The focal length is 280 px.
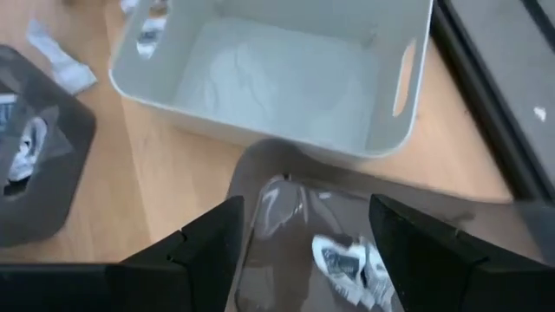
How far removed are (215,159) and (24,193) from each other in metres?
0.134

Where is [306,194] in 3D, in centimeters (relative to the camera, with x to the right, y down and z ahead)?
(2.4, 3.1, 23.7)

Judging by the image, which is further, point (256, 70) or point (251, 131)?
point (256, 70)

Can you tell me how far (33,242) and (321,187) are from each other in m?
0.242

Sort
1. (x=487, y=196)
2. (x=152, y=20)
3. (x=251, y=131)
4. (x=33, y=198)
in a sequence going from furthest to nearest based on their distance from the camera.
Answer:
(x=152, y=20)
(x=487, y=196)
(x=33, y=198)
(x=251, y=131)

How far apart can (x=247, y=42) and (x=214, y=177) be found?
0.134 meters

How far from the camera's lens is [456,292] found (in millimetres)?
62

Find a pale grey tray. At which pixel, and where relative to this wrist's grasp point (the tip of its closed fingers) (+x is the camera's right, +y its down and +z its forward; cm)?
(286, 74), offset (-0.3, -9.6, 15.4)

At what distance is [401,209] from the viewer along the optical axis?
3.53 inches

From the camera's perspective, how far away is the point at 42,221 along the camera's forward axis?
0.222 metres

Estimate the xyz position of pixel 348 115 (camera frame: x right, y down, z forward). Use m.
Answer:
(0.063, -0.037, 0.253)

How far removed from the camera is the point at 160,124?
256mm

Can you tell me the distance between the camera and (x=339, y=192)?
23.7cm

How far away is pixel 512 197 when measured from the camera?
0.759 feet

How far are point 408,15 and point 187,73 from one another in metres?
0.194

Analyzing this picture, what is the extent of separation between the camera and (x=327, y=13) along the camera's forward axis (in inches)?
9.47

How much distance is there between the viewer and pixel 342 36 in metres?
0.263

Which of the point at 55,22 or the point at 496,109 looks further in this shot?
the point at 55,22
